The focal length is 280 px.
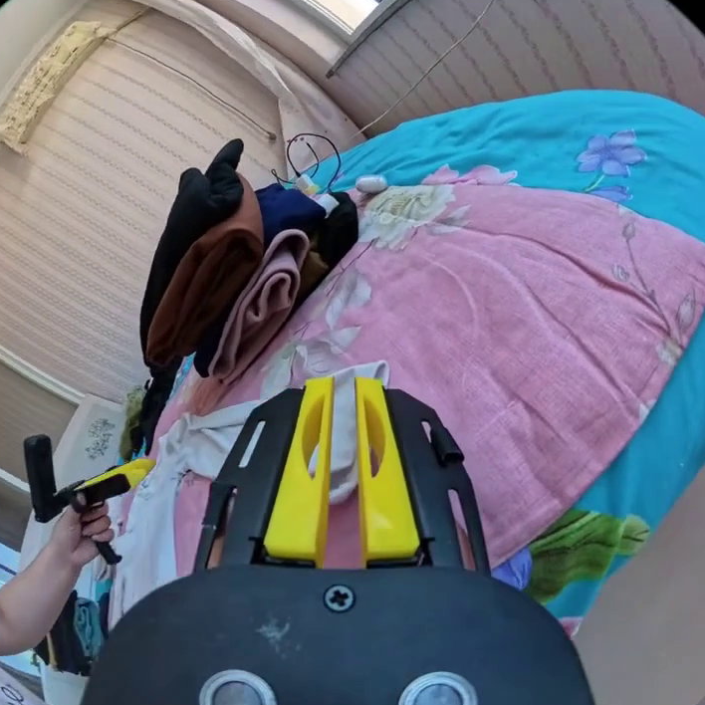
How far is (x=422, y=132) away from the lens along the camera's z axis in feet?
1.54

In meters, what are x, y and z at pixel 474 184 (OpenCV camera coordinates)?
(0.144, -0.200, 0.284)

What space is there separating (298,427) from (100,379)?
251.2cm

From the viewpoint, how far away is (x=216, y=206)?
315 millimetres

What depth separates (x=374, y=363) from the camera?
23.1 cm

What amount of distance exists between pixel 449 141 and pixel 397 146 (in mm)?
180

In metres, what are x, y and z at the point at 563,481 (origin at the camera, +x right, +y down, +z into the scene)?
(0.101, 0.058, 0.102)

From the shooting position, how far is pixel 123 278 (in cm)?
151.0

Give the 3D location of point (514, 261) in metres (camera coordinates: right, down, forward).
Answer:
(0.119, -0.069, 0.184)

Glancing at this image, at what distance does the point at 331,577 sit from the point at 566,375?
14.3cm

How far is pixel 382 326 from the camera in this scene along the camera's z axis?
262mm

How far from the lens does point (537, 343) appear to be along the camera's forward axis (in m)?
0.14

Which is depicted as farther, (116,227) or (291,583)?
(116,227)

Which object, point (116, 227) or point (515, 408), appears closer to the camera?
point (515, 408)

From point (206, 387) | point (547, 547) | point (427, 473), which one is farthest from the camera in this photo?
point (206, 387)

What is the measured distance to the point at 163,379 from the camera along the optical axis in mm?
1061

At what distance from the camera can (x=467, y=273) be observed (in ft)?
0.70

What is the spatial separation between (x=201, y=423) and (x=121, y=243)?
1774 millimetres

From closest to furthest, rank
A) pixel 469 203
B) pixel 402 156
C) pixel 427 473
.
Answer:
pixel 427 473 → pixel 469 203 → pixel 402 156

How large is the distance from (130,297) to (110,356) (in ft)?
1.66

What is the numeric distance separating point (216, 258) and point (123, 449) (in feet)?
5.40

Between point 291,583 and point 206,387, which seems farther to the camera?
point 206,387

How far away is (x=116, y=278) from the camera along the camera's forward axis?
147.6 centimetres
